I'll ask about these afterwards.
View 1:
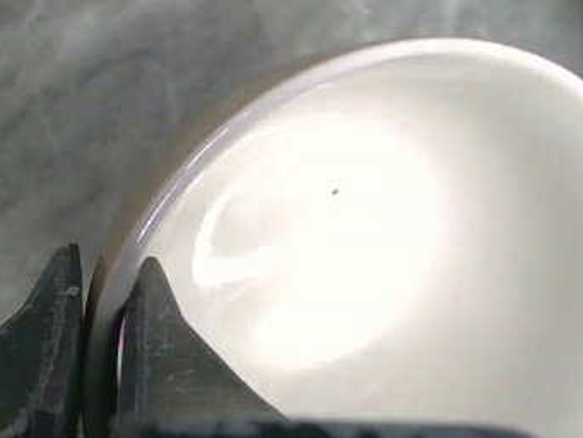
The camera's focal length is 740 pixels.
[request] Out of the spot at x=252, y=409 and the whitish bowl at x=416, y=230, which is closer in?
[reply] the spot at x=252, y=409
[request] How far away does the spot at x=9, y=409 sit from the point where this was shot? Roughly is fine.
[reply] approximately 0.07 m
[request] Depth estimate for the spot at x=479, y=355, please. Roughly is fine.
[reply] approximately 0.17 m
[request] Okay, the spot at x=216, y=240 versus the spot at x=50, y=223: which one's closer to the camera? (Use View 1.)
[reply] the spot at x=216, y=240
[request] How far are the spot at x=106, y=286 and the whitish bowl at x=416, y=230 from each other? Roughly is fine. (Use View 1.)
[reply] approximately 0.08 m
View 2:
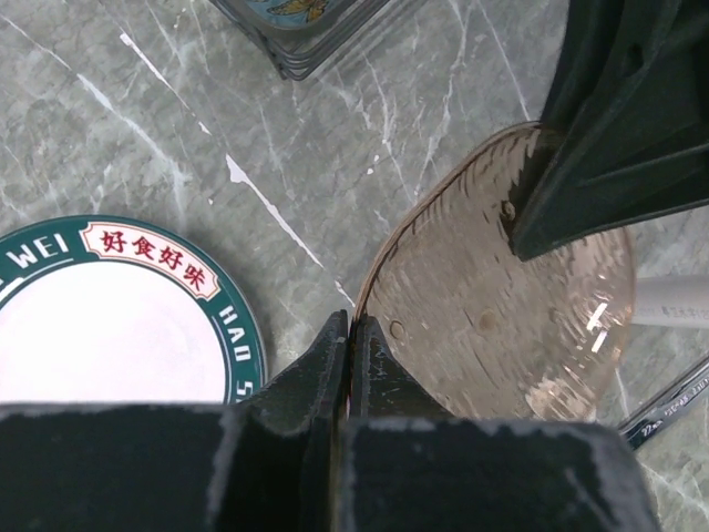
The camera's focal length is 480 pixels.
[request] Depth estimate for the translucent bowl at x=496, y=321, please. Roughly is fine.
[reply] approximately 0.18 m
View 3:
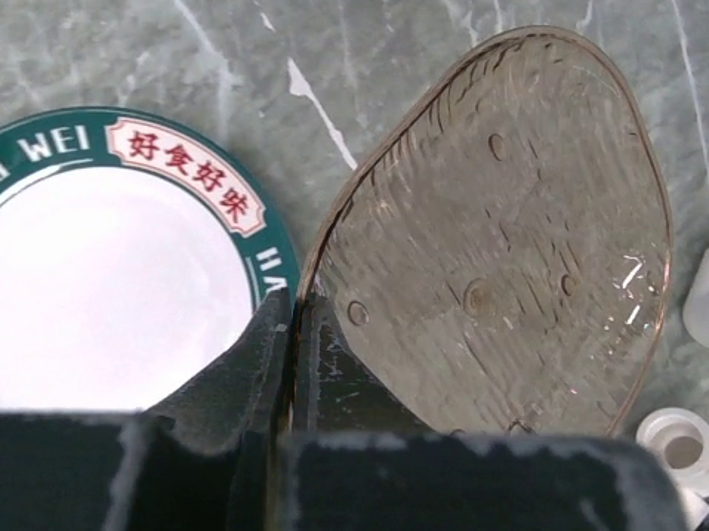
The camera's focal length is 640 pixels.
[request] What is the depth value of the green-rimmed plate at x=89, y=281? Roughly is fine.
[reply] approximately 0.31 m
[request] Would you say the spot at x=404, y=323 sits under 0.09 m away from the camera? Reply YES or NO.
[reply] NO
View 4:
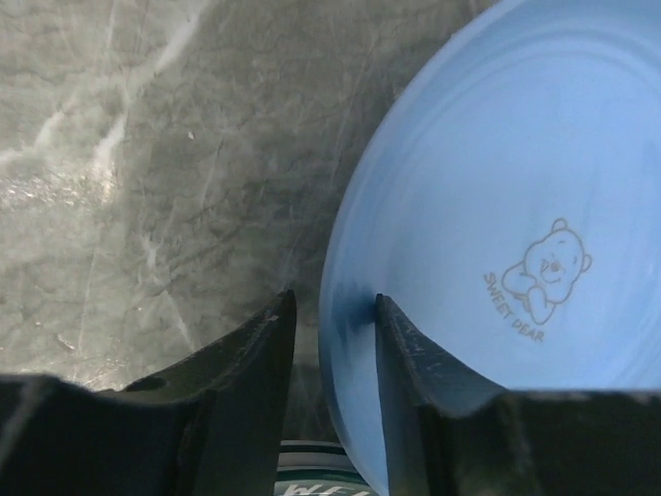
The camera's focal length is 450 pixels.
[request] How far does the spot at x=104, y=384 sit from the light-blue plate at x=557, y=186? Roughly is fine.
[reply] approximately 0.17 m
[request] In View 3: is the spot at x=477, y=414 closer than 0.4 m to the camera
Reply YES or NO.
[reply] YES
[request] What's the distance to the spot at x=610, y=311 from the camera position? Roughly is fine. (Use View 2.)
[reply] approximately 0.20 m
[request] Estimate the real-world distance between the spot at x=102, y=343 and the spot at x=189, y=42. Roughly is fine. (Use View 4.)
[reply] approximately 0.10 m
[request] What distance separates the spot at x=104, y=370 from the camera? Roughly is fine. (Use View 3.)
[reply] approximately 0.31 m
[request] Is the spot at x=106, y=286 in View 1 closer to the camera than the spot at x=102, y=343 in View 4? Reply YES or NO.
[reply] YES
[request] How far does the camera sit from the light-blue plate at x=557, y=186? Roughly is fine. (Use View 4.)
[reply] approximately 0.16 m
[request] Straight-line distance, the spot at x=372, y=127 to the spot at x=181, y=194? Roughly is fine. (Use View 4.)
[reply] approximately 0.07 m
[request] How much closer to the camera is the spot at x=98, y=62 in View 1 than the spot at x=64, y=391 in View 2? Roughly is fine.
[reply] 0.10 m
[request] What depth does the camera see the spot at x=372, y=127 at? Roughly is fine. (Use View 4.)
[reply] approximately 0.16 m
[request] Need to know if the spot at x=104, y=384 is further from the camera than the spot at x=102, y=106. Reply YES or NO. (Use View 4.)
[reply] YES
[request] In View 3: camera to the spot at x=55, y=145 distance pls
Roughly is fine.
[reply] approximately 0.30 m
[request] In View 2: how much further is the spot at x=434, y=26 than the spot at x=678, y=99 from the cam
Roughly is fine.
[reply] approximately 0.20 m
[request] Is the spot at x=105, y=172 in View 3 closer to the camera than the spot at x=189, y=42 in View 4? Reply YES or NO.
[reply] NO
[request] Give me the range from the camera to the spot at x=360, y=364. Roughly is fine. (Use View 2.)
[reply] approximately 0.10 m
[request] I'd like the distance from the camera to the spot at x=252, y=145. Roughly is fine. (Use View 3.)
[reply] approximately 0.33 m
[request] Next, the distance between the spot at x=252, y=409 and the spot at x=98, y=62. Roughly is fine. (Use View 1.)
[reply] approximately 0.14 m
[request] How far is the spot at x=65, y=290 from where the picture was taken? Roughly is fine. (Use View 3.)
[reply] approximately 0.31 m
